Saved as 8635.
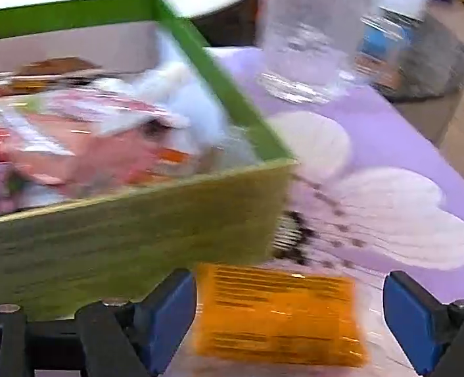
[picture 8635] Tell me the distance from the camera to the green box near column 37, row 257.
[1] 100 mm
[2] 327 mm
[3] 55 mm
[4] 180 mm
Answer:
[4]
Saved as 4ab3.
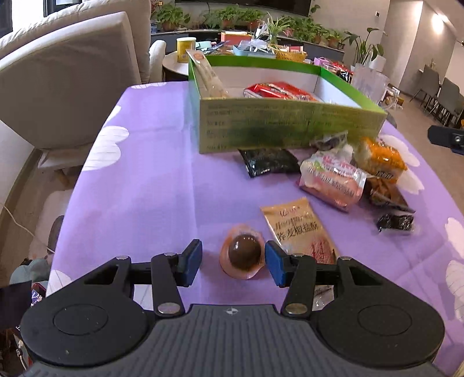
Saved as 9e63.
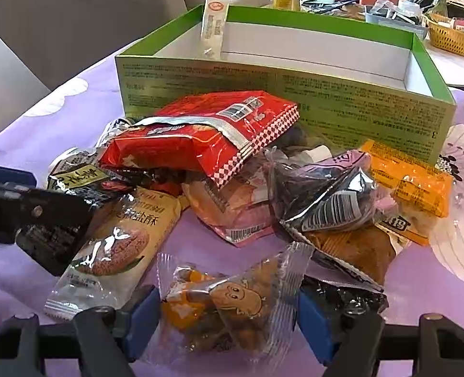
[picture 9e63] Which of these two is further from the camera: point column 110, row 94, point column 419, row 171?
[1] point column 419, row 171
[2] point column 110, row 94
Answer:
[2]
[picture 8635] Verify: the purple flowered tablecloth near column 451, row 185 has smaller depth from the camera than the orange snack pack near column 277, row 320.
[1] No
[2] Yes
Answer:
[1]
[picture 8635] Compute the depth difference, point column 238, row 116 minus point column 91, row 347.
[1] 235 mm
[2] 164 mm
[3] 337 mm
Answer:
[2]
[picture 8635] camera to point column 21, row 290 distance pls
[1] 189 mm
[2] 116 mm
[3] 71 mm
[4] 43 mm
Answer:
[1]
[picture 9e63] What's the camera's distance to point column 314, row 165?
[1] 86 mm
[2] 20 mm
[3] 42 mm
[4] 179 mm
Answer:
[4]
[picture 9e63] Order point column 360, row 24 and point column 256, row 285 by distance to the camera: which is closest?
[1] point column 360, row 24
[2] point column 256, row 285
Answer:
[2]
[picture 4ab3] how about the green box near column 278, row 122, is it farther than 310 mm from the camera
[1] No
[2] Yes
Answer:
[1]
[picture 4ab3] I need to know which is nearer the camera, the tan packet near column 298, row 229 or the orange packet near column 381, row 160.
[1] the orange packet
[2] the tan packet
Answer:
[2]
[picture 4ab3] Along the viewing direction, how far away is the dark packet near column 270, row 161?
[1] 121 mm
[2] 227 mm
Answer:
[2]
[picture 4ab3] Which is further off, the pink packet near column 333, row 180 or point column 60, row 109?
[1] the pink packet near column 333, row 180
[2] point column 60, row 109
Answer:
[2]
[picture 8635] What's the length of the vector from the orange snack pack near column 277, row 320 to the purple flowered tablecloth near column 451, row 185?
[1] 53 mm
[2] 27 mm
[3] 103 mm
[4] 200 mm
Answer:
[4]
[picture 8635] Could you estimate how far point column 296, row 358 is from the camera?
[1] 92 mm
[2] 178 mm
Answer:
[2]
